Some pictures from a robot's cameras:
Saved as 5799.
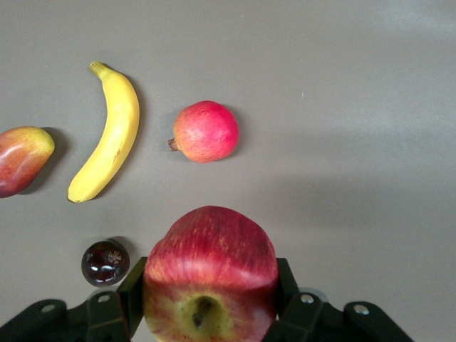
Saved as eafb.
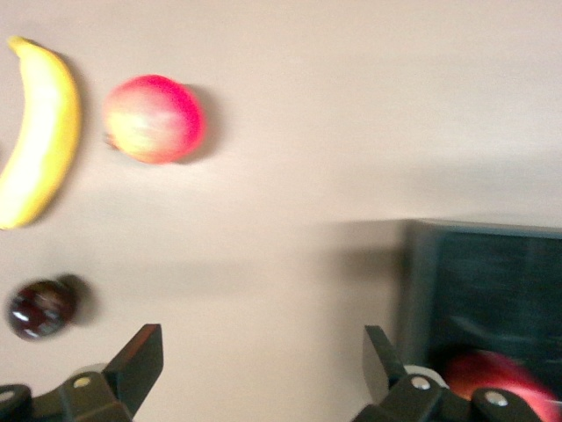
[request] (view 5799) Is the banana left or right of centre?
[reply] left
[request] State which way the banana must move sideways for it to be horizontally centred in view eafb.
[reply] right
